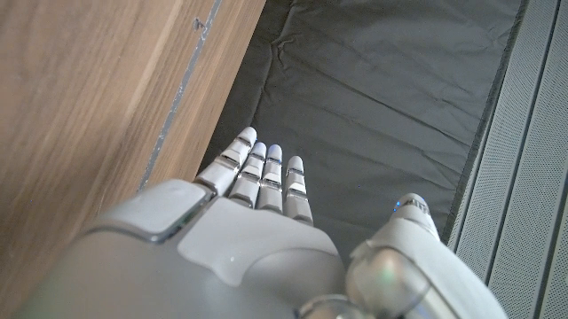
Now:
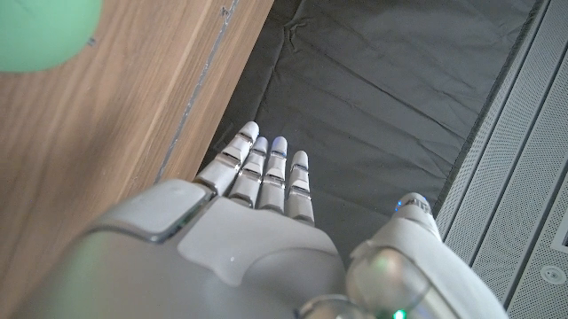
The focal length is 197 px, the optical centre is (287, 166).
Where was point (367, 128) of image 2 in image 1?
[368, 142]
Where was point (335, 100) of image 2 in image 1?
[330, 116]
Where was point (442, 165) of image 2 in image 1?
[450, 175]
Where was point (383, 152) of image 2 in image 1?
[387, 167]
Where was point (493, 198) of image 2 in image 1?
[501, 202]
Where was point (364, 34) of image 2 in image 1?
[355, 46]
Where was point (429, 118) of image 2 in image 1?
[430, 127]
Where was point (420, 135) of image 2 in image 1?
[423, 145]
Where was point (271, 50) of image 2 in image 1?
[258, 68]
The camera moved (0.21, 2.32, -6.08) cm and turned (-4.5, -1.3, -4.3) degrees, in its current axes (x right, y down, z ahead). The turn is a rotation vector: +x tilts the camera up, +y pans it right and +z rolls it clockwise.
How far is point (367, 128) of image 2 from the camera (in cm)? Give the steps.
Match in image 1: (368, 142)
Lens distortion: small
Corrected for the turn = (368, 142) rotated by (4.5, 1.3, 4.3) degrees = (376, 132)
Disparity in x = 376 - 367 = 9 px, too small to triangulate
Depth by eye ~ 67.6 cm
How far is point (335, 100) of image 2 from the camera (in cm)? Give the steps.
Match in image 1: (330, 116)
Lens distortion: small
Corrected for the turn = (330, 116) rotated by (4.5, 1.3, 4.3) degrees = (340, 103)
Disparity in x = 340 - 335 = 5 px, too small to triangulate
Depth by eye ~ 64.7 cm
